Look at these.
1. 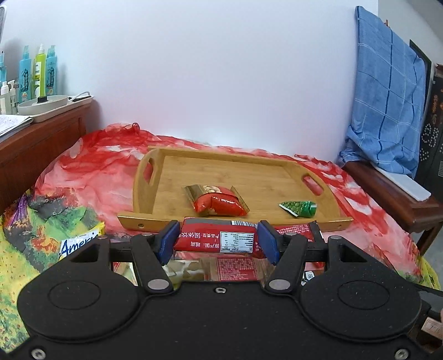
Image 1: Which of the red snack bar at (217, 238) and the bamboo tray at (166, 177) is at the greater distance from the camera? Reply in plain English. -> That's the bamboo tray.
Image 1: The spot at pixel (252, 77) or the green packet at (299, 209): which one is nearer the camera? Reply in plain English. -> It's the green packet at (299, 209).
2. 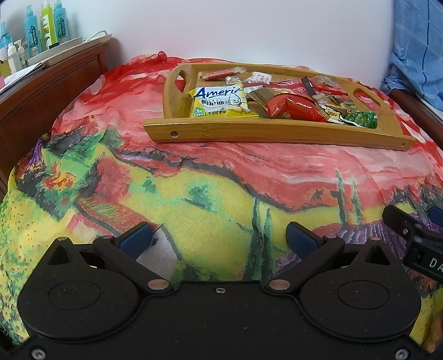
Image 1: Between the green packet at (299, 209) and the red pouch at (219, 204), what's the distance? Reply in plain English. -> The distance is about 5.4 inches.
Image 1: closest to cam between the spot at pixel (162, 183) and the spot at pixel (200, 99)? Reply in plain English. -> The nearer one is the spot at pixel (162, 183).
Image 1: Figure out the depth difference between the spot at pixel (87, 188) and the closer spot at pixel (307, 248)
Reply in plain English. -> 8.3 inches.
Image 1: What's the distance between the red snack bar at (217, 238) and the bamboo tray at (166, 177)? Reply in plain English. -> Roughly 10.5 inches.
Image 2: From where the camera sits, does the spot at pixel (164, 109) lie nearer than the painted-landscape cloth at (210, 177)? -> no
